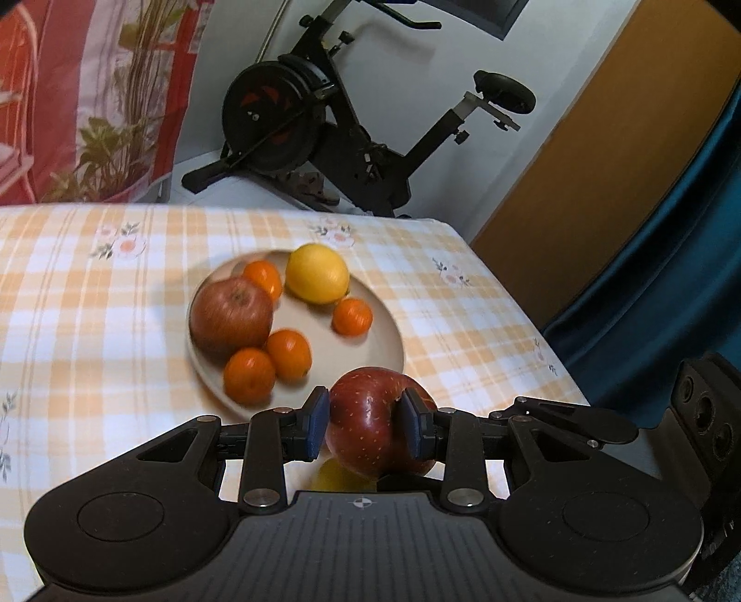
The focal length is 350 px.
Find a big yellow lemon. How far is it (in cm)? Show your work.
Position in the image: (317, 277)
Opposite edges: (287, 264), (348, 283)
Span in the image = √((348 − 287)² + (283 − 264)²) = 64 px
True span ≈ 6.1 cm
Distance = focal length × true span ÷ span in the image = 350 × 6.1 ÷ 64 = 33.4 cm
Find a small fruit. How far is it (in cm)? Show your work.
Position in the image: (289, 350)
Opposite edges: (279, 330), (301, 378)
Span in the image = √((301 − 279)² + (378 − 330)²) = 53 px
True span ≈ 4.1 cm
Distance = focal length × true span ÷ span in the image = 350 × 4.1 ÷ 53 = 27.1 cm
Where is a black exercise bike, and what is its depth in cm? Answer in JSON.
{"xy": [273, 114], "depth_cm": 110.4}
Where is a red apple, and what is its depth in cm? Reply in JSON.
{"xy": [366, 440], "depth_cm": 14.3}
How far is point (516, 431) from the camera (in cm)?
8.7
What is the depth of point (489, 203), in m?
1.307
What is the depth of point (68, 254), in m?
0.253
